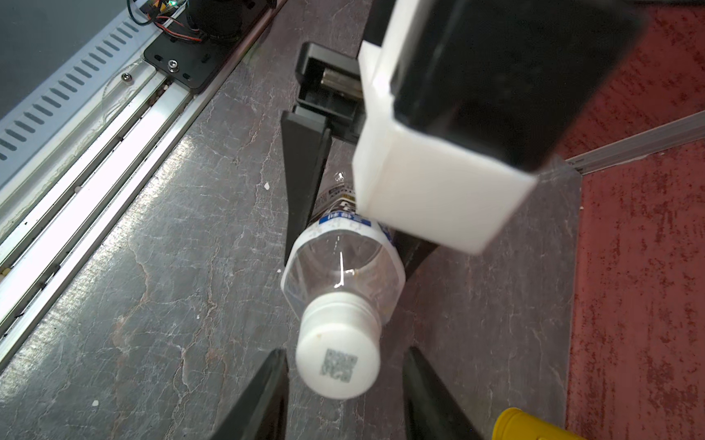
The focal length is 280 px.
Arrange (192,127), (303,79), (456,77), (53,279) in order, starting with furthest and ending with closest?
1. (192,127)
2. (53,279)
3. (303,79)
4. (456,77)

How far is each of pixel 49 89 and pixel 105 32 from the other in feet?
0.286

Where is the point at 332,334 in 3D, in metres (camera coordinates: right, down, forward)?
(-0.007, 0.034, 0.090)

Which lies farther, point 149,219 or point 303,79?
point 149,219

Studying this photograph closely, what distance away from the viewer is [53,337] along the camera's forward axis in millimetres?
247

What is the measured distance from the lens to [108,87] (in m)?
0.296

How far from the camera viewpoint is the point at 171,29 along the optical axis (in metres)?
0.326

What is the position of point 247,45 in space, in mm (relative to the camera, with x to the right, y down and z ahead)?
(-149, -230, 375)

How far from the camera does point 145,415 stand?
0.868 feet

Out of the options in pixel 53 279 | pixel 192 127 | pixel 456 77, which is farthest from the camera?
pixel 192 127

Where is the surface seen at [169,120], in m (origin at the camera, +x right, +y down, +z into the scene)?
(-0.221, -0.112, 0.319)

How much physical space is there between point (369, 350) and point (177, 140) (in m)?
0.341

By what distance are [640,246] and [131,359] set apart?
802 mm

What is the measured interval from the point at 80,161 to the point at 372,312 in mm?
352

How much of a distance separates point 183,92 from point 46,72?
5.03 inches

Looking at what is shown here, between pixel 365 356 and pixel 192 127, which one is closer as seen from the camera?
pixel 365 356

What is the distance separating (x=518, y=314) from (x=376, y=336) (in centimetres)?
49.4

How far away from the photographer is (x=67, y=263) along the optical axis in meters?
0.259

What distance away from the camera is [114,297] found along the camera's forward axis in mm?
270

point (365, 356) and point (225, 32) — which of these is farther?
point (225, 32)

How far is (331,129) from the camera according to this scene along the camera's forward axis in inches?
5.24

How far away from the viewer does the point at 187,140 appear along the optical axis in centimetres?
32.2

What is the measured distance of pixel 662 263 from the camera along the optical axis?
49.6 cm
